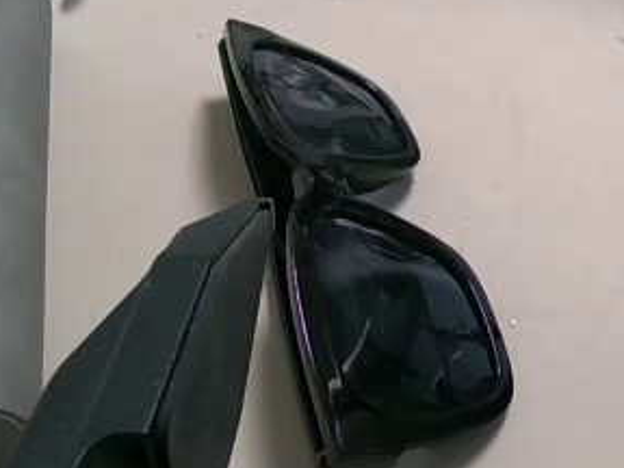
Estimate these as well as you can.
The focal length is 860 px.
Is the spot at pixel (423, 20) nearer the camera than the spot at pixel (555, 241) is?
Answer: Nope
What is the true 3D distance from the spot at pixel (328, 200) to the spot at pixel (482, 9)?
Answer: Roughly 15.0 centimeters
Estimate the camera's range to the spot at pixel (349, 254).
Answer: Roughly 19.5 centimeters
